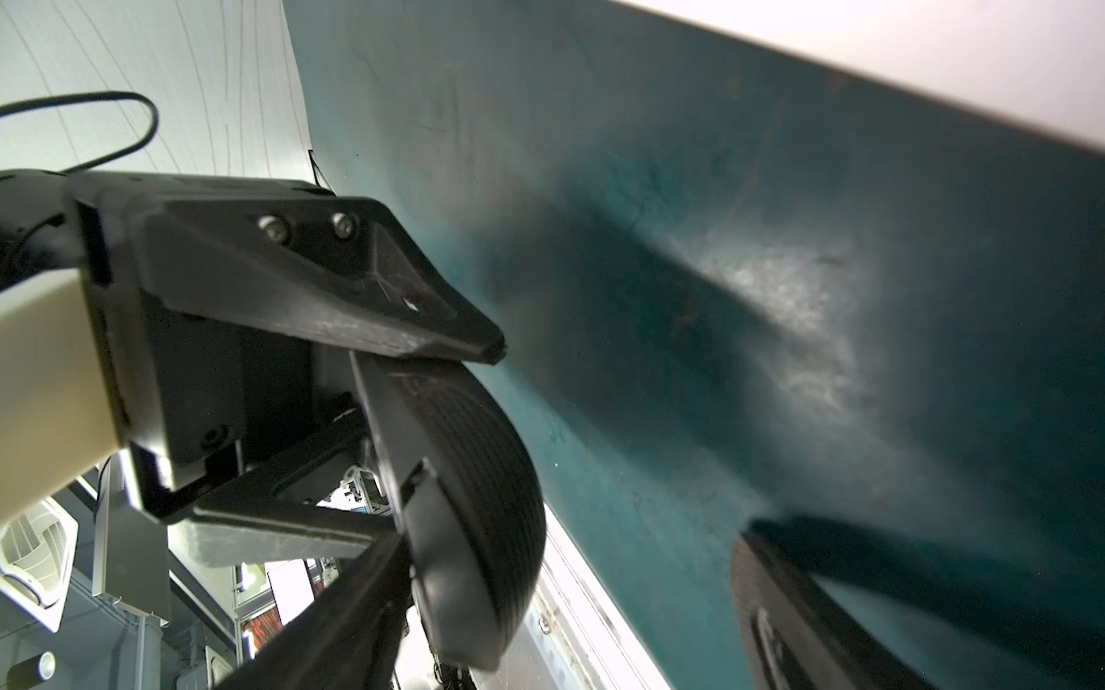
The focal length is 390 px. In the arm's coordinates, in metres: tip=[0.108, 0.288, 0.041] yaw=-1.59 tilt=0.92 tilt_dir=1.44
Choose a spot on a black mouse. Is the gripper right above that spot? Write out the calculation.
Black mouse: at (473, 497)
Going straight down, the gripper lands at: (564, 558)
Error right in the image ≈ -0.003 m
Error up in the image ≈ 0.028 m
Image right, in the arm's axes = (cos(yaw), sin(yaw)) = (cos(-1.59), sin(-1.59)) = (-0.019, -1.000)
Image up, in the arm's axes = (-sin(yaw), cos(yaw)) = (1.000, -0.019)
Move = error right × image right + error up × image up = -0.003 × (-0.019, -1.000) + 0.028 × (1.000, -0.019) = (0.028, 0.002) m
Goal = tip + move = (0.108, 0.288) + (0.028, 0.002) = (0.136, 0.290) m
Distance to move = √(0.028² + 0.002²) = 0.028 m
Lined up (within 0.02 m)? 0.028 ≥ 0.02, so no
